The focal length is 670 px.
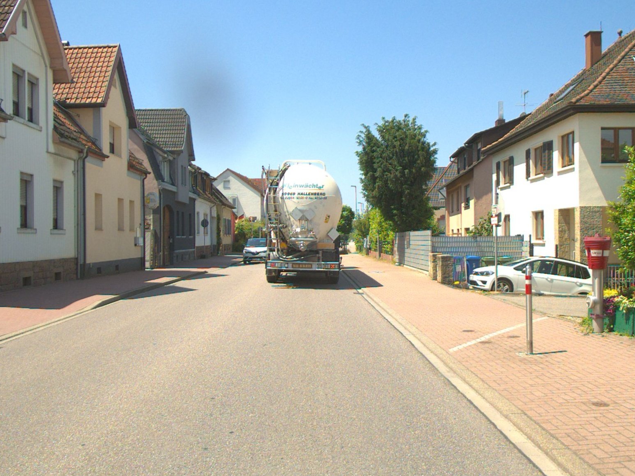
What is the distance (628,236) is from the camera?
19.9 meters

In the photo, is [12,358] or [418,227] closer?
[12,358]

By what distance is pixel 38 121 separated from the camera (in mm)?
20589

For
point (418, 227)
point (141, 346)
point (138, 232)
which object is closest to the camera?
point (141, 346)

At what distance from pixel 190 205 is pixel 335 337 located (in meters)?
37.7

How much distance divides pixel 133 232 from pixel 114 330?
2002 centimetres

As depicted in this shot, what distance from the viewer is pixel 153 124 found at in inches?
1670

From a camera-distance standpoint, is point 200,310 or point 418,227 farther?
point 418,227

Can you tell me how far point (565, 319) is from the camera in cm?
1174

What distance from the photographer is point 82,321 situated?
13.2 m

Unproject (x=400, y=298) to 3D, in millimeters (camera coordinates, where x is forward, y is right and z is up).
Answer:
(17005, 2135, -1479)

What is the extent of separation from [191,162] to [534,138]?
23994 mm

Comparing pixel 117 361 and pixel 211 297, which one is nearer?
pixel 117 361

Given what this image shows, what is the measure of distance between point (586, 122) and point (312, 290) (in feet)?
40.3

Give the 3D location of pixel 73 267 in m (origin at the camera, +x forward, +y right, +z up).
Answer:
(23.43, -8.54, -0.98)

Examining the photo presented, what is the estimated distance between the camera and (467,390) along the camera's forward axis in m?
6.82

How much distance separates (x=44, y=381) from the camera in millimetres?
7502

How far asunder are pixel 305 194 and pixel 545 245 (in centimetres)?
1268

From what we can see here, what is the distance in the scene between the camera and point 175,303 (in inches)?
641

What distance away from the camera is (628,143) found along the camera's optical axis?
26.5 m

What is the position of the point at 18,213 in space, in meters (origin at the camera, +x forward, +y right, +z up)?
(19.02, -8.49, 0.66)

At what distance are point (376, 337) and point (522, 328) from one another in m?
2.36

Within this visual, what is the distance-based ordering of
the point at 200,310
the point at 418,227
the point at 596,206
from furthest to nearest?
the point at 418,227
the point at 596,206
the point at 200,310
